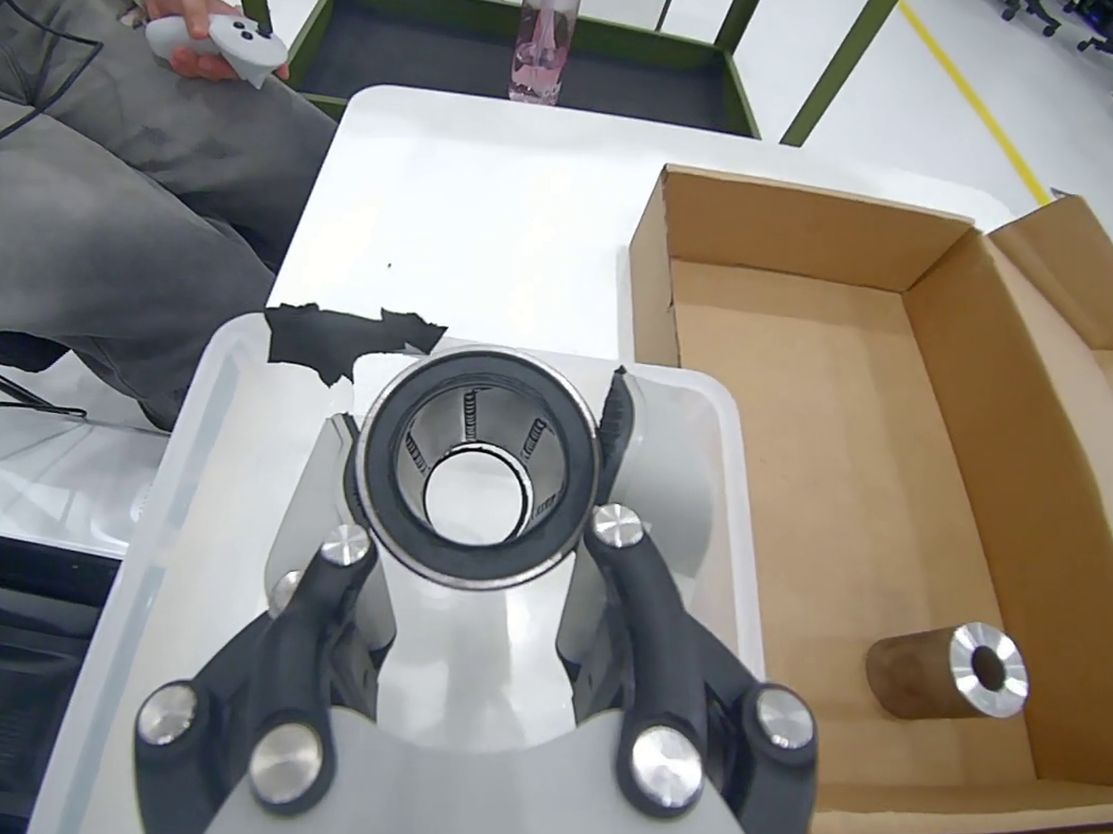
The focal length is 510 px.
| the metal cylinder at [953, 671] longest visible dimension (cm) | 6.3 |
| depth reading for the metal cylinder at [953, 671] (cm) | 19.3 |
